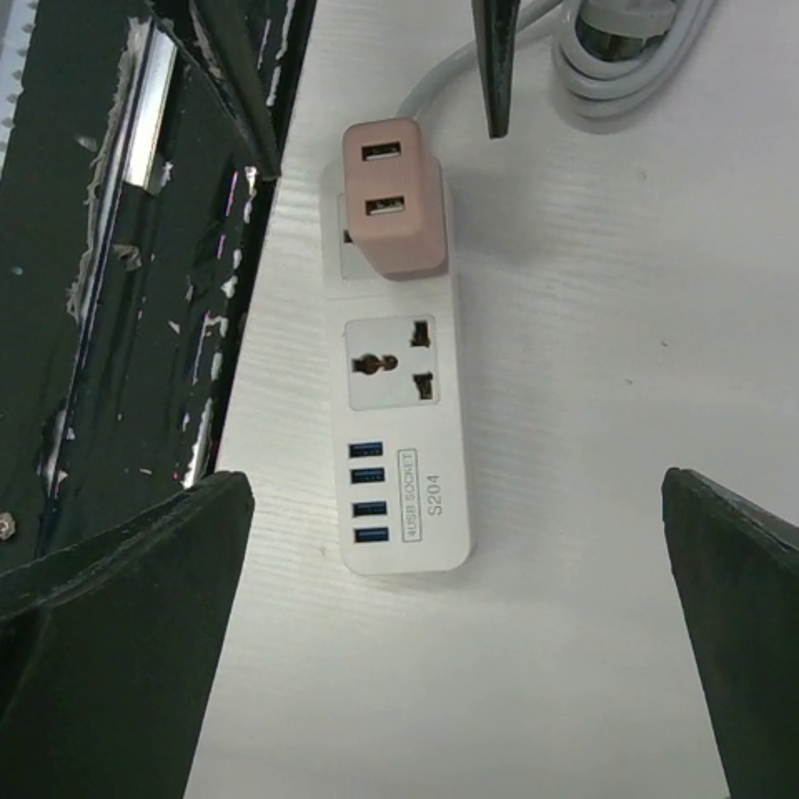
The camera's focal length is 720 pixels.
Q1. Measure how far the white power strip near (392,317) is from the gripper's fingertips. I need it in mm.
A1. 132 mm

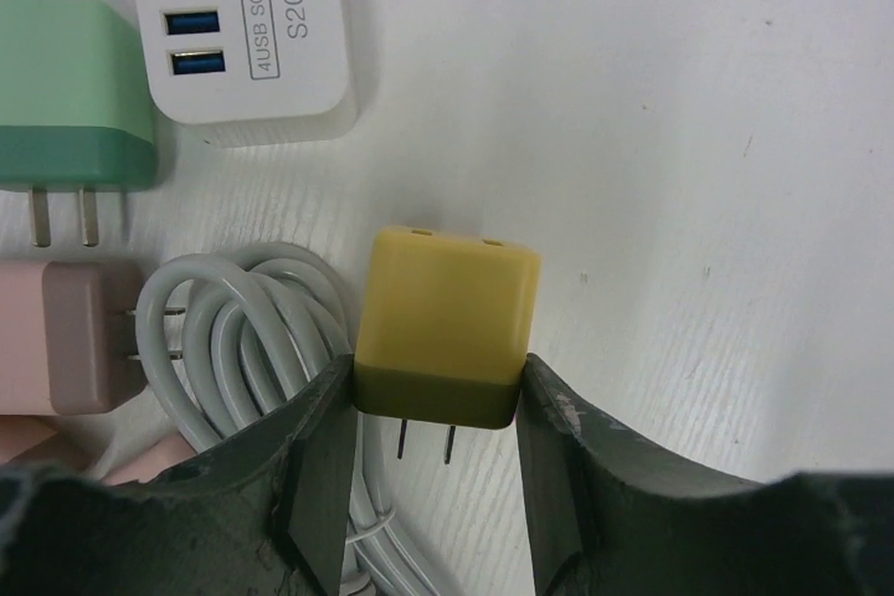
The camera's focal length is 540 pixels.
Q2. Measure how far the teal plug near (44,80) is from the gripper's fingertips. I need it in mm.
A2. 123 mm

